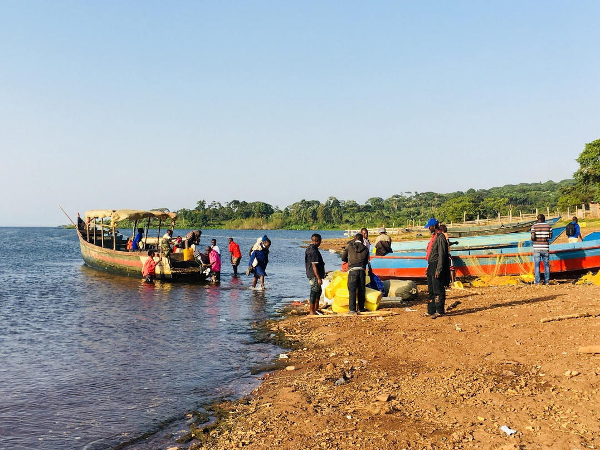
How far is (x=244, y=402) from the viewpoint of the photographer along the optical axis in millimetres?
6137

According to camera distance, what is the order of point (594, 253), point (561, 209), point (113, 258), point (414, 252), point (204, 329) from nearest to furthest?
point (204, 329), point (594, 253), point (414, 252), point (113, 258), point (561, 209)

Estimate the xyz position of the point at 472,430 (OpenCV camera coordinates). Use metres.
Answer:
(1.59, 1.90, 4.40)

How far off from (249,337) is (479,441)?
21.5 ft

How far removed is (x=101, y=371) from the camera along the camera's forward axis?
803cm

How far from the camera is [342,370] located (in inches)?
270

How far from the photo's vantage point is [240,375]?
752cm

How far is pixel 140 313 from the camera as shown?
13682 millimetres

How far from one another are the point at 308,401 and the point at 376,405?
83 cm

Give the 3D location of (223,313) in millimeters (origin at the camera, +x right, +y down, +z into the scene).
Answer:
(-2123, 2458, 13290)

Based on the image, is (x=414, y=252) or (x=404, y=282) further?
(x=414, y=252)

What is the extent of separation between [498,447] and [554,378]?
6.01ft

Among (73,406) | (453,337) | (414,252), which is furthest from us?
(414,252)

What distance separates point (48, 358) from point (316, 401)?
5937 mm

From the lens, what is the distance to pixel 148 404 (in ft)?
21.0

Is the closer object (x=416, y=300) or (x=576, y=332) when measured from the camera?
(x=576, y=332)

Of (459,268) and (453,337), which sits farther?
(459,268)

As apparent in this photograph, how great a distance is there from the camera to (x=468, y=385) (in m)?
5.49

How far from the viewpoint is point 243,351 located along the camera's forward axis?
9.05 m

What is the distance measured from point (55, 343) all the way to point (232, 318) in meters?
4.16

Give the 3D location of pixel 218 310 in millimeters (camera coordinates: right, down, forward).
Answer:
(-2363, 2470, 13790)

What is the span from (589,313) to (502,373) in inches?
122

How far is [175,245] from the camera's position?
22.0m
